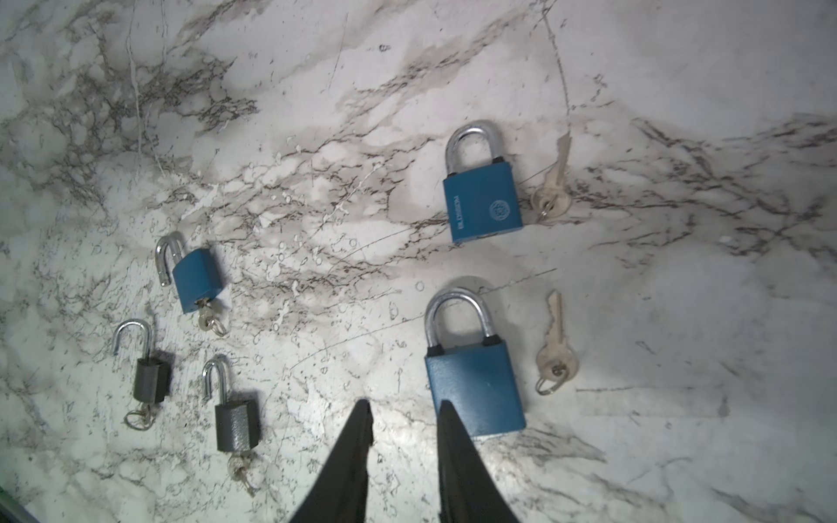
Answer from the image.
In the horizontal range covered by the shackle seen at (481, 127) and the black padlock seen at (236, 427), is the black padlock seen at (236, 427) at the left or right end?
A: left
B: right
A
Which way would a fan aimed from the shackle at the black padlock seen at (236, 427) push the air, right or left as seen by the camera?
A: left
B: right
A
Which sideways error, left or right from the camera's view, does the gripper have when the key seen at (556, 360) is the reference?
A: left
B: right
A
